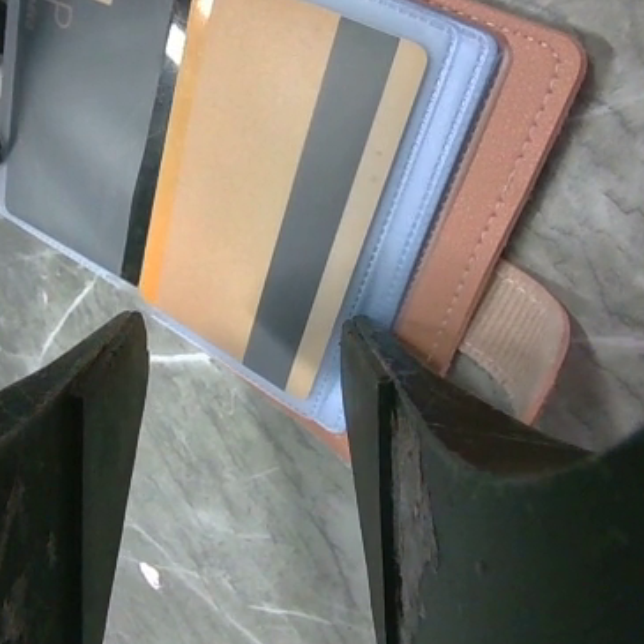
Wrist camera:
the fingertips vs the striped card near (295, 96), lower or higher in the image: lower
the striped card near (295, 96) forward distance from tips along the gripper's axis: 0.031 m
